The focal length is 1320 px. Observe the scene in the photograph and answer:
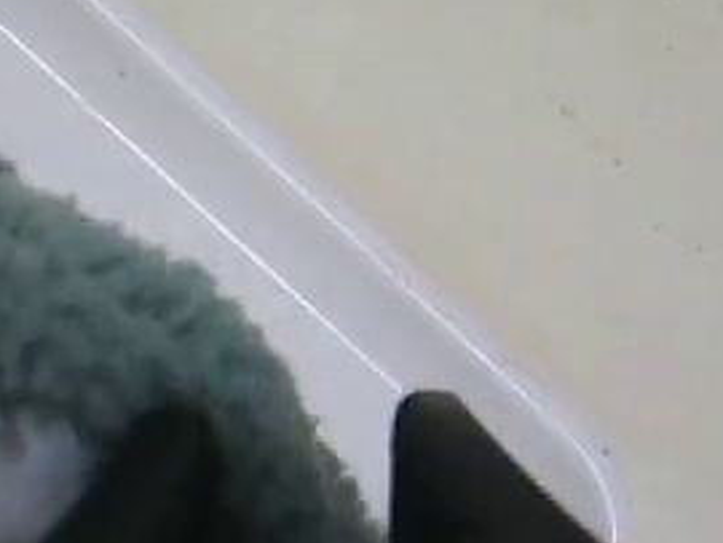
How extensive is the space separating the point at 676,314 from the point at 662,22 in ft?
0.216

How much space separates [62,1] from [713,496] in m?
0.171

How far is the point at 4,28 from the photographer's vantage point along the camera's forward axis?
25.7 cm

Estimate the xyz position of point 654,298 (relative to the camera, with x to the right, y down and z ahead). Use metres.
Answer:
(0.063, 0.005, 0.294)

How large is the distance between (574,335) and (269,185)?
0.074 m

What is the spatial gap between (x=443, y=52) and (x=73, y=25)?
0.263 ft

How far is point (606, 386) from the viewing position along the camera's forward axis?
0.288 meters

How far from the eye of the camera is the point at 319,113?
275 mm

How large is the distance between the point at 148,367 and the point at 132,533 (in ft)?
0.099

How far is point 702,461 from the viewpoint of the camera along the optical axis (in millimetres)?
293

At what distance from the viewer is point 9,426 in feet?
0.398

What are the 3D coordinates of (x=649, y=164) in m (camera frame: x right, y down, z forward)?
(0.063, -0.024, 0.297)

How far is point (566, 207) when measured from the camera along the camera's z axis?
29.0cm

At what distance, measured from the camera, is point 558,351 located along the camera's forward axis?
0.285 metres

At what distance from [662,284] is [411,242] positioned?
0.190 ft

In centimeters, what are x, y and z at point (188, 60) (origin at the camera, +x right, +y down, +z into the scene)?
(-3.5, -4.3, 26.3)

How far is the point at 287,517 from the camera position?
121mm

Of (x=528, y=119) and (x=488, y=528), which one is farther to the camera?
(x=528, y=119)

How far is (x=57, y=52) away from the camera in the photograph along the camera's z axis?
25.9 cm
